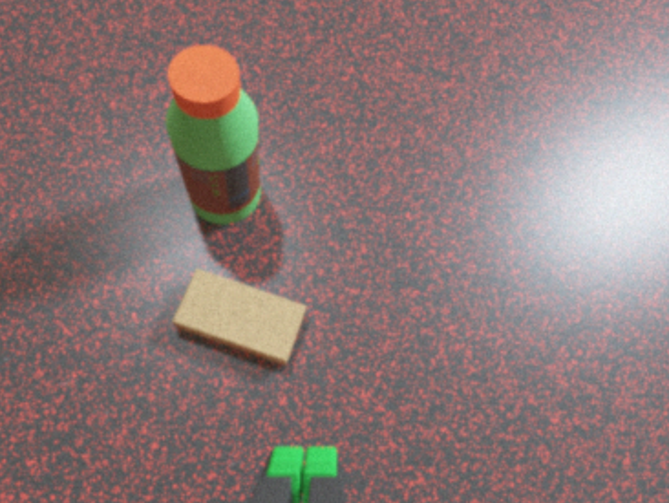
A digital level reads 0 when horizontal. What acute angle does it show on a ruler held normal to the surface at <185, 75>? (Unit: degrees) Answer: 90 deg
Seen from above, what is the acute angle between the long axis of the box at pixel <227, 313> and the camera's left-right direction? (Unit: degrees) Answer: 18 deg
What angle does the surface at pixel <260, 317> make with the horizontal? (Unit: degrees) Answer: 0 deg
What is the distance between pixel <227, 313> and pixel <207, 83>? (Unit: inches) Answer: 5 inches
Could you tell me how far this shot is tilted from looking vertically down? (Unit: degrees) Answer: 20 deg
